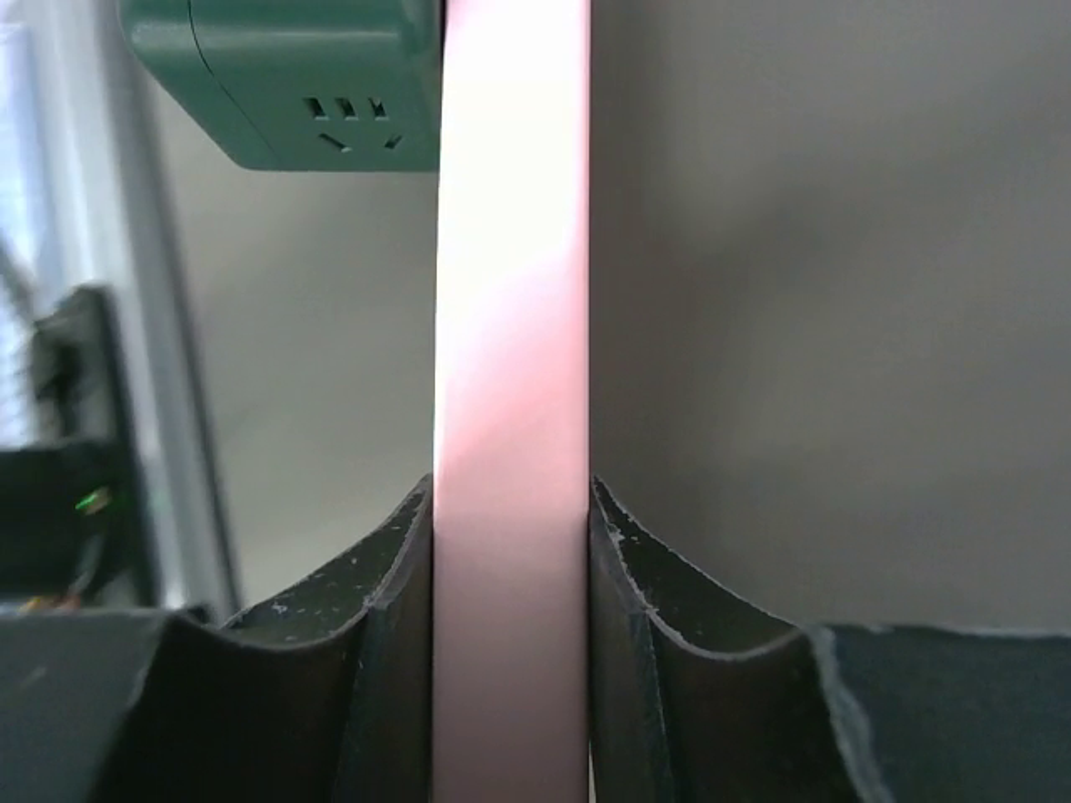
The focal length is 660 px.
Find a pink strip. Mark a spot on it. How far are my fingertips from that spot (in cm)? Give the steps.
Where the fingertips would meet: at (518, 496), depth ≈ 14.9 cm
Pink strip: at (511, 313), depth ≈ 11.3 cm
Ahead = object depth - fingertip depth = 11.3 - 14.9 = -3.6 cm
Right of the fingertips ≈ 0.0 cm
Down from the fingertips ≈ -3.6 cm
Straight-line distance = √(ahead² + right² + down²) = √((-3.6)² + 0.0² + (-3.6)²) = 5.1 cm
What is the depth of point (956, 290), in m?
0.119
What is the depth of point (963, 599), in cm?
11.6
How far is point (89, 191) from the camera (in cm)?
30.9
